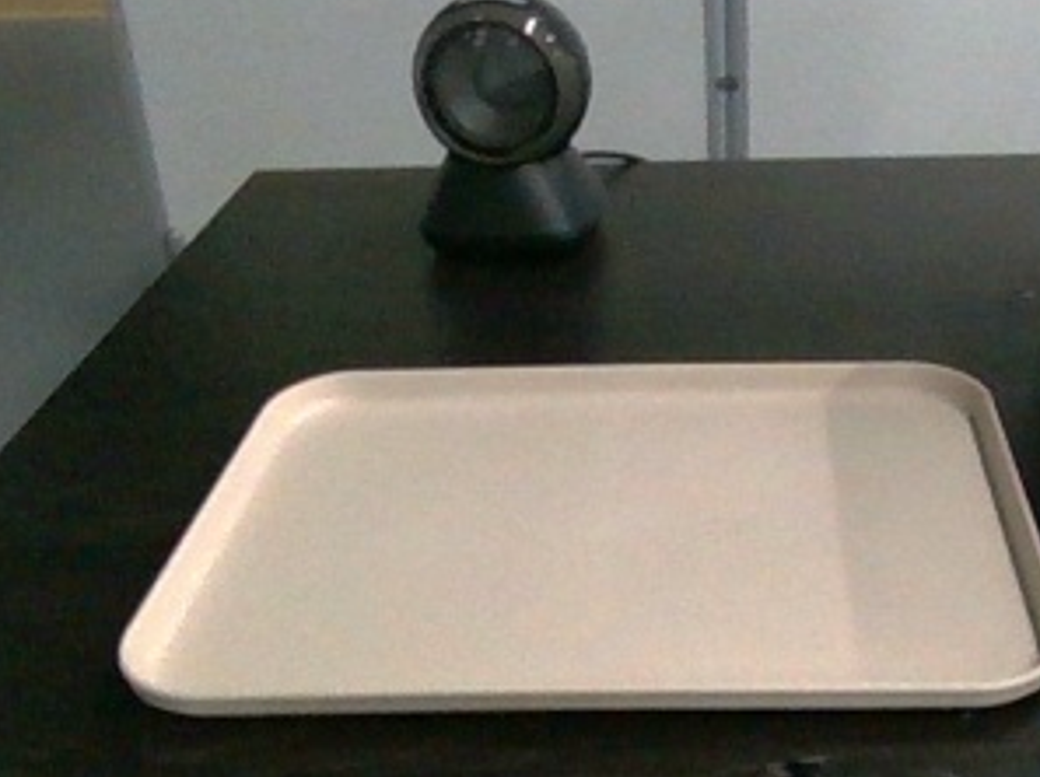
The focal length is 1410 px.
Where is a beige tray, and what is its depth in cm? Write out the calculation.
Pixel: (807, 533)
Endpoints: (182, 542), (1033, 533)
Span in pixels = √((1033 − 182)² + (542 − 533)²) = 851 px
Physical span ≈ 30.1 cm
Distance = focal length × physical span / span in pixels = 1410 × 30.1 / 851 = 49.9 cm
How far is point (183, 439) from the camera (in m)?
0.594
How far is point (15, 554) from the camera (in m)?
0.520
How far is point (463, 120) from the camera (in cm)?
73.7
